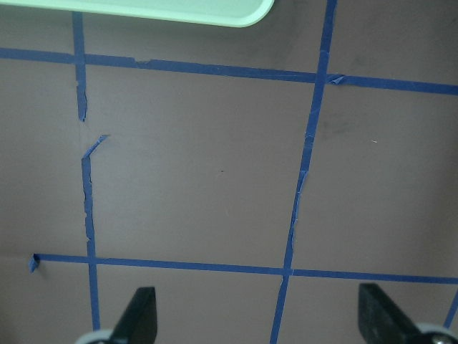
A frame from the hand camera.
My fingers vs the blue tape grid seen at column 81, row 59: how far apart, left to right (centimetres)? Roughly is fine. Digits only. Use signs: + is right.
-16
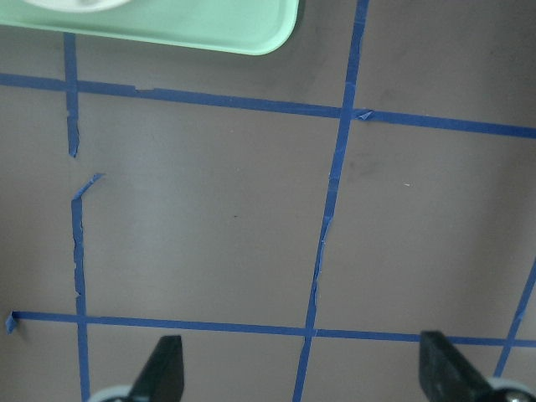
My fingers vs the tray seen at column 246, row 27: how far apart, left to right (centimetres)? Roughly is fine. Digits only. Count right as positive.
-3
